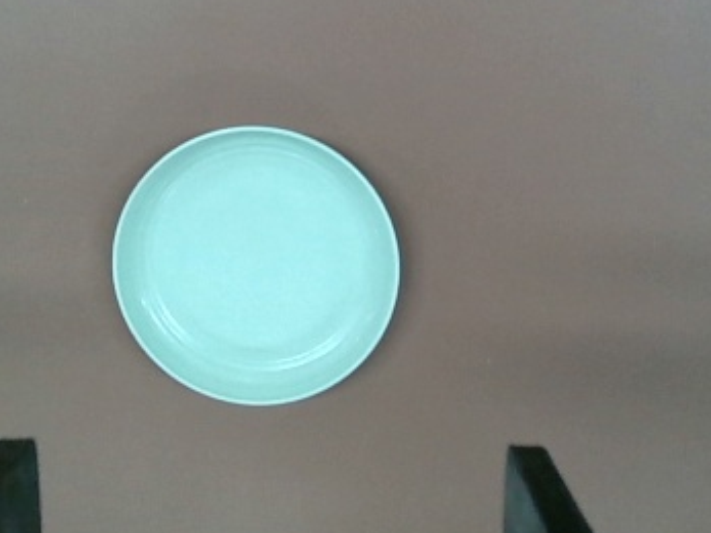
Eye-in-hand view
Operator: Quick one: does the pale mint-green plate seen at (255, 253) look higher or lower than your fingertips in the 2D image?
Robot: higher
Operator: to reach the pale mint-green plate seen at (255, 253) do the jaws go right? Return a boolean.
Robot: false
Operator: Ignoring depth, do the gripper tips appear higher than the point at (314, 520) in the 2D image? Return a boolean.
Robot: true
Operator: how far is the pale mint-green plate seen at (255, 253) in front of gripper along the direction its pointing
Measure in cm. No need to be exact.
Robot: approx. 40 cm
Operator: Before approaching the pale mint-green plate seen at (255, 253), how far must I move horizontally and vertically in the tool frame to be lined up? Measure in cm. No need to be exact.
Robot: 4 cm left and 4 cm down
